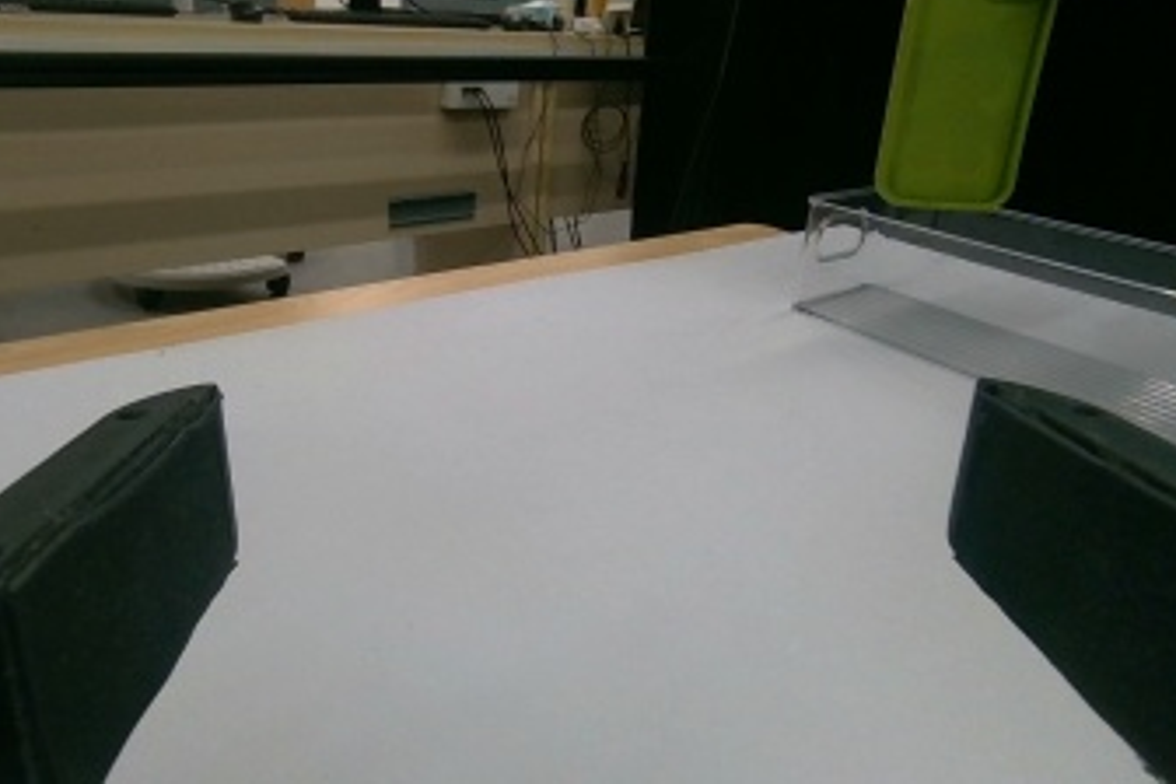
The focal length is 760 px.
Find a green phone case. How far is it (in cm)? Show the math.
Position in the image: (978, 22)
Endpoints: (898, 66), (1035, 92)
Span in pixels = sqrt((1035 - 898)^2 + (92 - 66)^2) = 139 px
Real span ≈ 7.8 cm
Distance from the camera = focal length * real span / span in pixels = 760 * 7.8 / 139 = 42.6 cm
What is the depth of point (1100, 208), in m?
0.929
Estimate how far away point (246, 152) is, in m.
1.386
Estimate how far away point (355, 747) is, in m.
0.191
